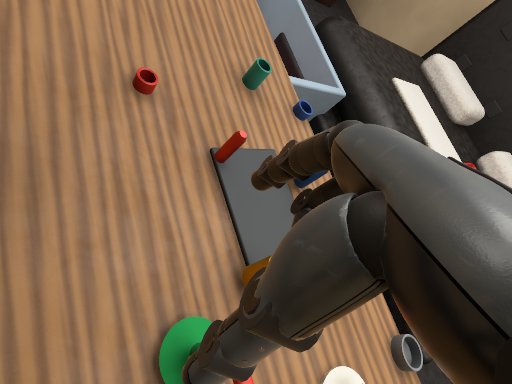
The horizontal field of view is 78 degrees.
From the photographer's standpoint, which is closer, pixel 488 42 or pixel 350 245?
pixel 350 245

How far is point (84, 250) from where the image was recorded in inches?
13.45

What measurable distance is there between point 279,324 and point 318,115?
1916mm

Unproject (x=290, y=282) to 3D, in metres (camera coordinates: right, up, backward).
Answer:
(0.010, -0.027, -0.094)

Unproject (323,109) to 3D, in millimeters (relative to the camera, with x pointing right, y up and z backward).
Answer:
(397, 486, -1870)

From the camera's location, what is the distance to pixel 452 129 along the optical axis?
2309 mm

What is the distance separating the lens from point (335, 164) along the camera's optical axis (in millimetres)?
115

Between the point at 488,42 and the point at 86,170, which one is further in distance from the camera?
the point at 488,42

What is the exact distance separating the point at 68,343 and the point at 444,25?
389.1 cm

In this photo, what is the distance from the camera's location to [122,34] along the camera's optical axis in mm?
504

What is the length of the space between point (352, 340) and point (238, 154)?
1.159 feet

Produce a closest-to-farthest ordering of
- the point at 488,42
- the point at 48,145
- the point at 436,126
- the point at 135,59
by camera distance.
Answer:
the point at 48,145, the point at 135,59, the point at 436,126, the point at 488,42

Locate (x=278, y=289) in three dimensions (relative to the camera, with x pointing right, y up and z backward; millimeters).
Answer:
(7, -30, -98)

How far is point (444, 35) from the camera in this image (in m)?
3.116

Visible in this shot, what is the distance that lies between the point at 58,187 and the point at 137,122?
14.4cm

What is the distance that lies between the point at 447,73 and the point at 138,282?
2.641 metres

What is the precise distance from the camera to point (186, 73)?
551 mm

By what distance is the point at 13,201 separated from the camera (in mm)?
323

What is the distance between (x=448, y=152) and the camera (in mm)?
1920

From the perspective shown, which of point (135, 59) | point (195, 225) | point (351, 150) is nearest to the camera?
point (351, 150)

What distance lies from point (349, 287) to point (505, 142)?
3061mm

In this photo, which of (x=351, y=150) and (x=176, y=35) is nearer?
(x=351, y=150)

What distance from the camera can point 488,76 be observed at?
2504 millimetres
